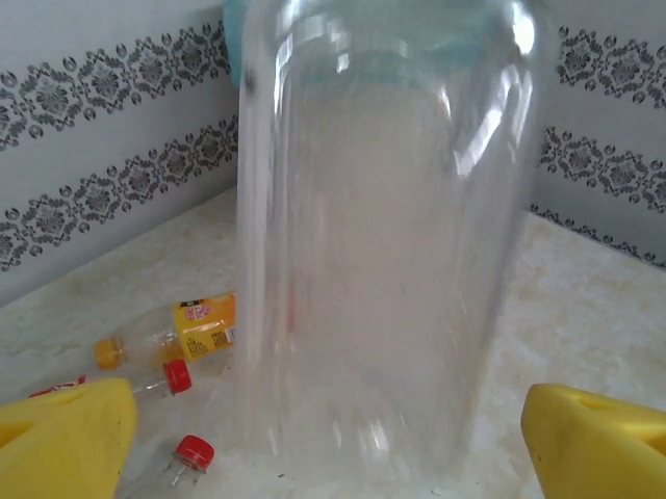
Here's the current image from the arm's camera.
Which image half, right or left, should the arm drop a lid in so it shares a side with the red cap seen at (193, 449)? left
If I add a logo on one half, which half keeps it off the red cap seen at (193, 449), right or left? right
